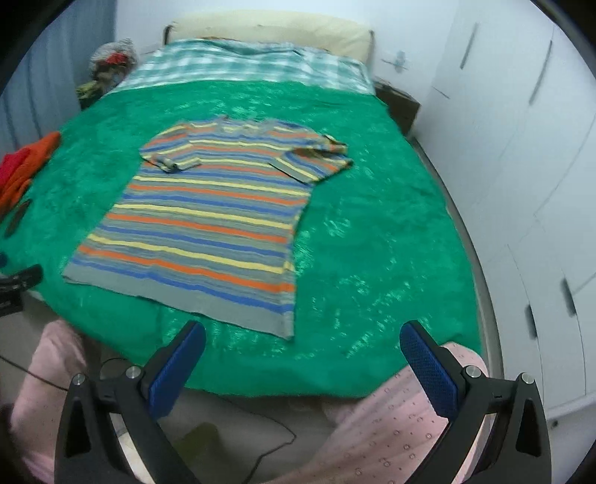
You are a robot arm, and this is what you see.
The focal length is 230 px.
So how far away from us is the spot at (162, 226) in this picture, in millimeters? The spot at (162, 226) sits about 323 mm away.
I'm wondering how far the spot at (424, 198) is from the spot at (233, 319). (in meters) About 0.441 m.
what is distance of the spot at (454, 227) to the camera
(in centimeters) Roughly 39.6 cm from the viewpoint.
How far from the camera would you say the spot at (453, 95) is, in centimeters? 113.1 cm or so.
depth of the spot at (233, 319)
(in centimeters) Depth: 26.3 cm.
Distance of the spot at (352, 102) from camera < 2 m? yes
